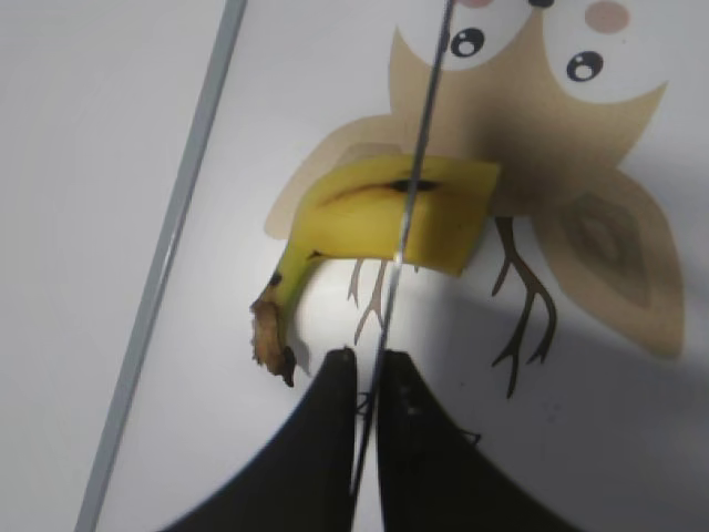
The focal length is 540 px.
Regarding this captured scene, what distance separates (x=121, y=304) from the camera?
0.217 meters

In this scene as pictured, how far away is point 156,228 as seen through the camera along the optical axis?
21.4 cm

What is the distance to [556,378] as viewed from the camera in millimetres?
176

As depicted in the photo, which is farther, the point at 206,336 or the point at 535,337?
the point at 206,336

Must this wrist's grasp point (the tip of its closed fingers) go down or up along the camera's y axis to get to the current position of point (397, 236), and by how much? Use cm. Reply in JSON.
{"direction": "up", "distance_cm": 3.6}

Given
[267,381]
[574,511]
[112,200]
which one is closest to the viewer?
[574,511]

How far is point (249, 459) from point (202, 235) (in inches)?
3.30

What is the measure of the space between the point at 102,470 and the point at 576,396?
176 mm

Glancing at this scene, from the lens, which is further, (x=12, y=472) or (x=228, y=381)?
(x=12, y=472)

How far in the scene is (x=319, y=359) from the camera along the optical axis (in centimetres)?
19.3

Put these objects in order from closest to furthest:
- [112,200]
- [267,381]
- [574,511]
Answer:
[574,511], [267,381], [112,200]

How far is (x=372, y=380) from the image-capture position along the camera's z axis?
0.102 metres

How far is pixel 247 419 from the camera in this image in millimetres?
199

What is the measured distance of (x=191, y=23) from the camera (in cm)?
21.4

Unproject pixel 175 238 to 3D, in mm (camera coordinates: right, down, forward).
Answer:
(-69, -4, 208)

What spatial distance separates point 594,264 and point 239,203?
0.409 ft

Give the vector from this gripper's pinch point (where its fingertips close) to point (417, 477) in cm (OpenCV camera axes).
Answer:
(0.6, -0.2, -4.6)

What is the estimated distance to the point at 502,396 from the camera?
0.179 m

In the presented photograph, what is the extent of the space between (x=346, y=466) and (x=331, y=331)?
11.7cm

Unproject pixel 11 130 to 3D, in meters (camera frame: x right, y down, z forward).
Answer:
(-0.146, -0.050, 0.232)

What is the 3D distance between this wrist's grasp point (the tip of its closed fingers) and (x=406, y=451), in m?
0.039

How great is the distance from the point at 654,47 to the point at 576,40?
2.3cm

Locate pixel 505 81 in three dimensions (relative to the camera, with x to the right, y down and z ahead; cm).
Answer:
(4.9, -5.6, 18.3)

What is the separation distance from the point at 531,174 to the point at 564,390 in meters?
0.071

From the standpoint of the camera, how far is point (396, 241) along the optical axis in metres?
0.160

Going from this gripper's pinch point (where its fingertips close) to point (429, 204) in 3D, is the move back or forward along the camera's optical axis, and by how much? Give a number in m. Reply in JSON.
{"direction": "forward", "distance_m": 0.034}

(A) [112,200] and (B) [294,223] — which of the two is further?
(A) [112,200]
